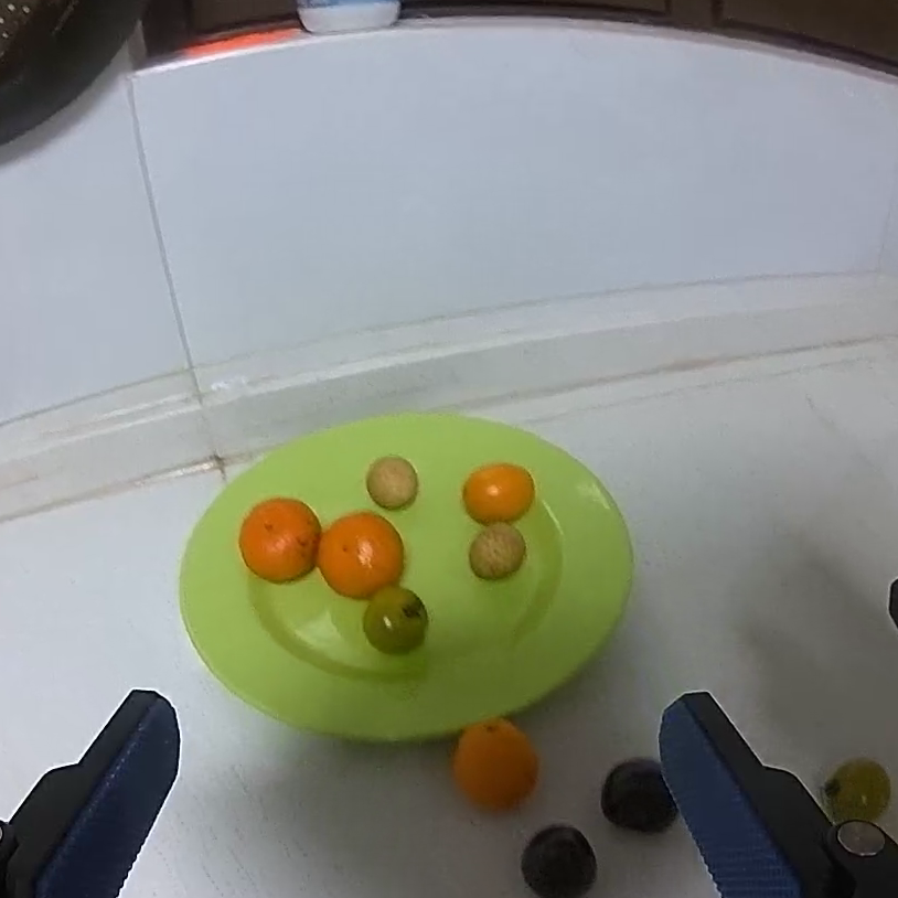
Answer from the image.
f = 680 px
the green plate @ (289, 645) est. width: 0.212 meters.
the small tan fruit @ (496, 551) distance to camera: 0.307 meters.
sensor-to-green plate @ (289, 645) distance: 0.293 meters.
